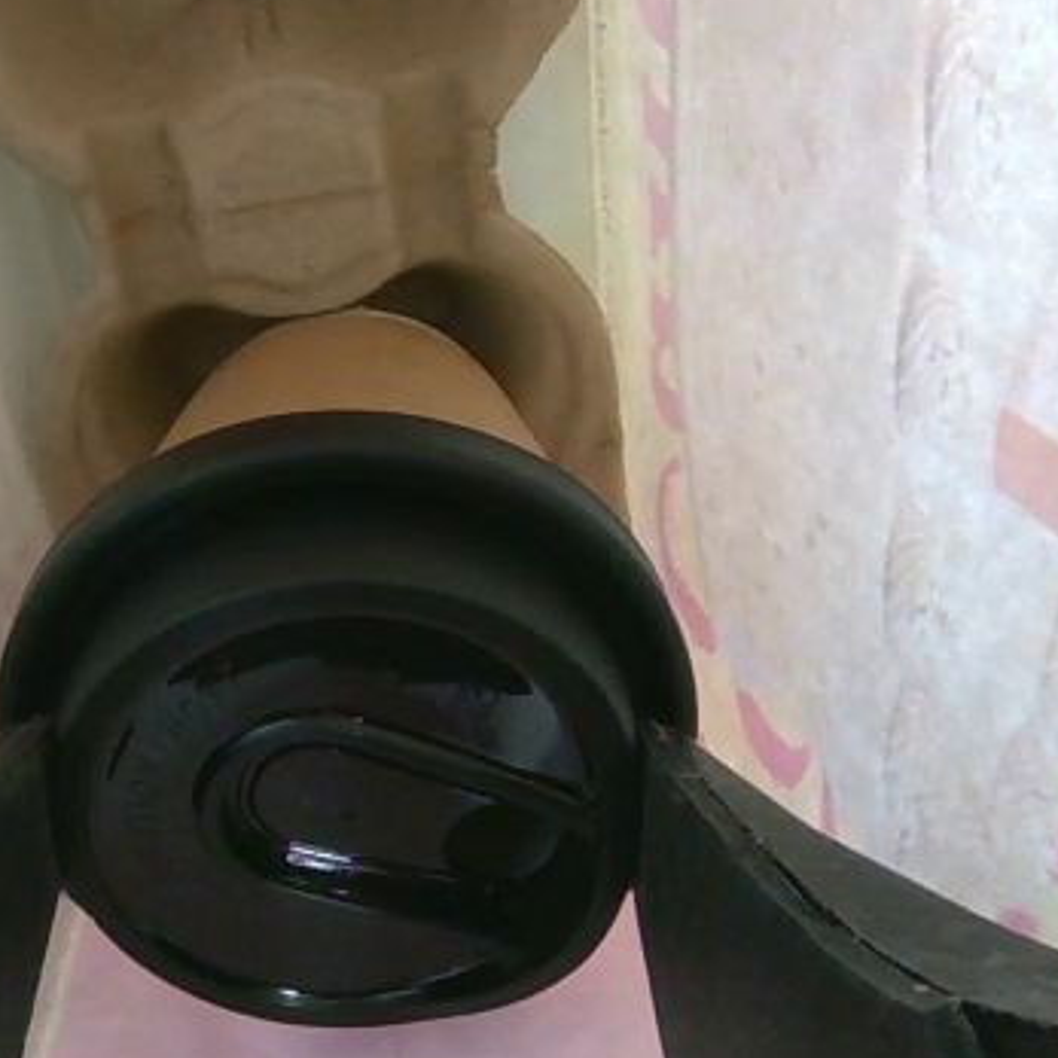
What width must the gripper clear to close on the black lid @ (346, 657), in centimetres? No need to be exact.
7
